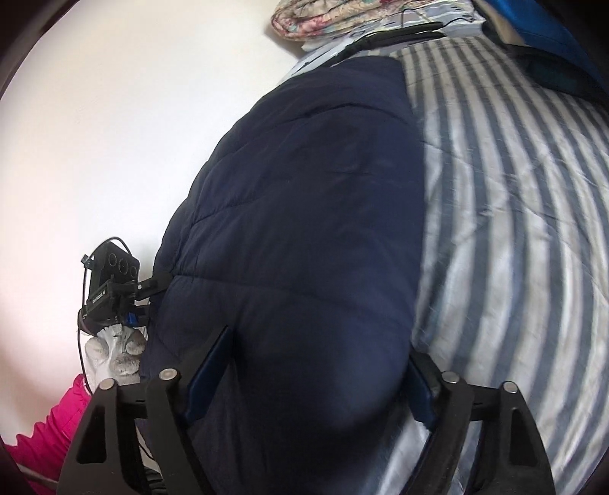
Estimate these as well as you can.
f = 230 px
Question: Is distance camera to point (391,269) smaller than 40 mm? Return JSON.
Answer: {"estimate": false}

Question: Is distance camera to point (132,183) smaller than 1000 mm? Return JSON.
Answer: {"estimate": true}

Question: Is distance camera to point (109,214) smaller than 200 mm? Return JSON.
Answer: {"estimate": false}

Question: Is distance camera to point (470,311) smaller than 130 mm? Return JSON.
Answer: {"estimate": true}

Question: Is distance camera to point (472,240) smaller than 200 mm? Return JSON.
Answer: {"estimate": true}

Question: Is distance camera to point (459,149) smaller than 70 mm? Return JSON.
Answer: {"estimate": false}

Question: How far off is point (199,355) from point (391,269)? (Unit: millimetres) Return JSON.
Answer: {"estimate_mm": 85}

